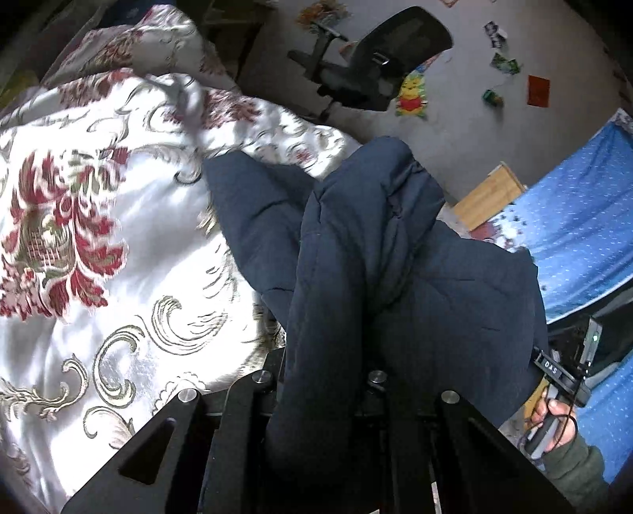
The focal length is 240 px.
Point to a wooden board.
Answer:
(491,194)

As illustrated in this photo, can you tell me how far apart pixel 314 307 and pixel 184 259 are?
16.0 centimetres

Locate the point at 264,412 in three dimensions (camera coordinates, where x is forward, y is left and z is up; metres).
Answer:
(0.065, 0.016, -0.046)

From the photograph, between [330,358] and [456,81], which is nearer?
[330,358]

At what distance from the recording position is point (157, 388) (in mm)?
133

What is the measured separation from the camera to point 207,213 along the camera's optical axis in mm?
212

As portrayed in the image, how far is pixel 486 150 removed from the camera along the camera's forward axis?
163.4cm

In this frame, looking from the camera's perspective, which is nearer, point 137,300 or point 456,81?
point 137,300

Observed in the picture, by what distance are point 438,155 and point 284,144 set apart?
1982 millimetres

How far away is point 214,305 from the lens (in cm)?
18.8

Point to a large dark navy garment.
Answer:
(380, 269)

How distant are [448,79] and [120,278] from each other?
2104 millimetres

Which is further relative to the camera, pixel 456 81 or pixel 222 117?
pixel 456 81

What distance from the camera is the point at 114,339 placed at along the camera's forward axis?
132 millimetres

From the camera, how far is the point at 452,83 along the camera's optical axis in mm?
1217

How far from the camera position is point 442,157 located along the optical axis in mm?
1795

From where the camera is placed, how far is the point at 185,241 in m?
0.193

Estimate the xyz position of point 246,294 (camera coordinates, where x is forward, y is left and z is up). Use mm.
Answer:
(202, 61, -24)

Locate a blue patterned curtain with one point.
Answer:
(574,206)

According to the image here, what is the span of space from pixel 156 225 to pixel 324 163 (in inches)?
11.41
